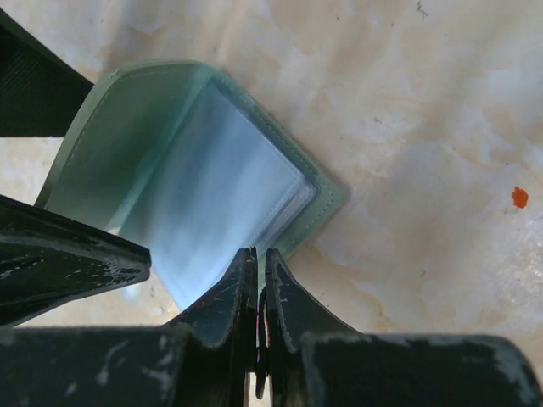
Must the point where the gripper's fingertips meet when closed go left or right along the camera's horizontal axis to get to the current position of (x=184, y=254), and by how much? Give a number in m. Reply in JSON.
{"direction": "left", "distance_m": 0.040}

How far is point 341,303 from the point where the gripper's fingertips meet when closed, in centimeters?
4.3

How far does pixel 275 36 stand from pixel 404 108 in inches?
2.45

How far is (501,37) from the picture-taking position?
0.12 m

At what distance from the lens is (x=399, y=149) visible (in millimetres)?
140

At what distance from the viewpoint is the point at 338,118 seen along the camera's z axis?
14.8 cm

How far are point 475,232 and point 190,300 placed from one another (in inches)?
5.32

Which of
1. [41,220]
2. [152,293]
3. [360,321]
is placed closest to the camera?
[41,220]

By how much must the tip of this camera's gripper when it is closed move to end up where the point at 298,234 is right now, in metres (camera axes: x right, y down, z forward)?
(0.016, -0.008, 0.014)

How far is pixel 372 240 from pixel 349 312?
0.114 ft

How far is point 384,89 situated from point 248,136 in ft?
0.20

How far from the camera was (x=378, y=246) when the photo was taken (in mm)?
149

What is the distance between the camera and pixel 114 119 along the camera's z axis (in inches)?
5.70

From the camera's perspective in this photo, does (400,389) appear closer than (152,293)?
Yes

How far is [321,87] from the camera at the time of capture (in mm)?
149

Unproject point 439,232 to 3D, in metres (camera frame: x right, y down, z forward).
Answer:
(0.063, 0.011, 0.138)

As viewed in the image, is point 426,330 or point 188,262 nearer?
point 426,330

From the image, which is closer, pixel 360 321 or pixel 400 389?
pixel 400 389

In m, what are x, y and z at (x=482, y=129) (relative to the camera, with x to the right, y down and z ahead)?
(0.073, -0.026, 0.126)

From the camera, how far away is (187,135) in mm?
177

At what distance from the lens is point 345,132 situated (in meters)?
0.15

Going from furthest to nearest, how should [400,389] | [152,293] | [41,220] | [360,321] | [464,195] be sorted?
[152,293] > [360,321] > [464,195] > [41,220] > [400,389]

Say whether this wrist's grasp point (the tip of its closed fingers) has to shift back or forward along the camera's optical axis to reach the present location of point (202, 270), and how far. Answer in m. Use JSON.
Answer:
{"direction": "forward", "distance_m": 0.033}

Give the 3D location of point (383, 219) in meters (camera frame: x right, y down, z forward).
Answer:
(0.045, 0.006, 0.147)

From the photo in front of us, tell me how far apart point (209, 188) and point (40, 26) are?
0.16m

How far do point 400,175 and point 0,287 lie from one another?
13.9cm

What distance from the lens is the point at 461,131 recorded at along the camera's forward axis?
0.13m
